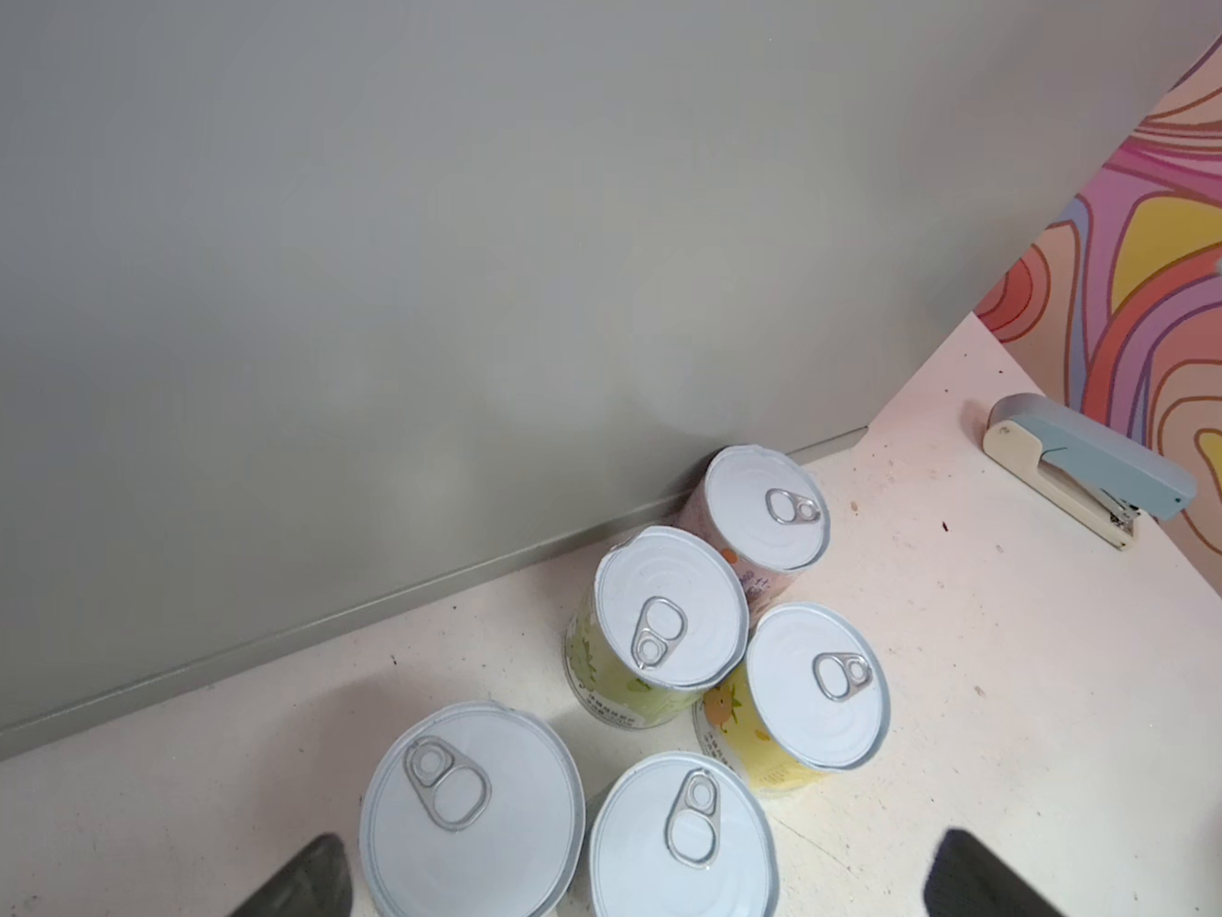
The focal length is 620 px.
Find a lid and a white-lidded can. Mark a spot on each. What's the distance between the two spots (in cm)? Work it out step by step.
Lid: at (471, 827), depth ≈ 20.9 cm
White-lidded can: at (758, 511), depth ≈ 32.3 cm
Difference in the image plane ≈ 15.7 cm
Depth difference = 32.3 - 20.9 = 11.4 cm
Total distance = √(difference in the image plane² + depth difference²) = √(15.7² + 11.4²) = 19.4 cm
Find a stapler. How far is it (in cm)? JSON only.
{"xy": [1087, 469], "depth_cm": 48.9}
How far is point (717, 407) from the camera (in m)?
0.299
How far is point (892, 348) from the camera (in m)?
0.356
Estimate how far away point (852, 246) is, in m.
0.244
